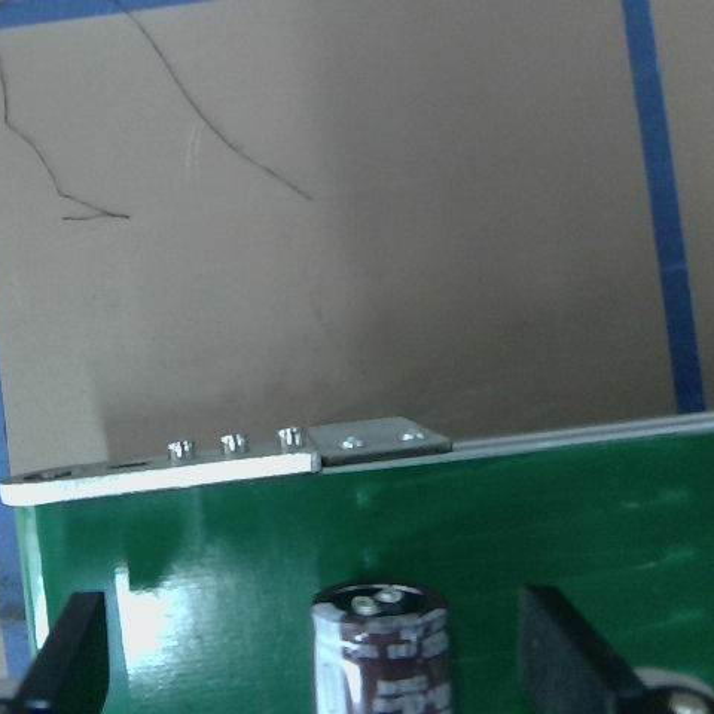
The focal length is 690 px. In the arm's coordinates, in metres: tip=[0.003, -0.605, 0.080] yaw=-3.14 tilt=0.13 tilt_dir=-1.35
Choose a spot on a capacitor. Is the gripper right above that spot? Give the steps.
Capacitor: pixel (383, 650)
Where the gripper would land: (305, 589)
Offset right in the picture ≈ 0.018 m
Offset up in the picture ≈ -0.011 m
Picture right, in the arm's axes = (cos(yaw), sin(yaw)) = (cos(-3.14), sin(-3.14)) = (-1.000, -0.002)
Picture up, in the arm's axes = (-sin(yaw), cos(yaw)) = (0.002, -1.000)
Move = offset right × picture right + offset up × picture up = 0.018 × (-1.000, -0.002) + (-0.011) × (0.002, -1.000) = (-0.018, 0.011) m
Goal = tip + move = (0.003, -0.605) + (-0.018, 0.011) = (-0.015, -0.594) m
Distance to move = √((-0.018)² + 0.011²) = 0.021 m
Lined up (within 0.02 m)? 0.021 ≥ 0.02, so no
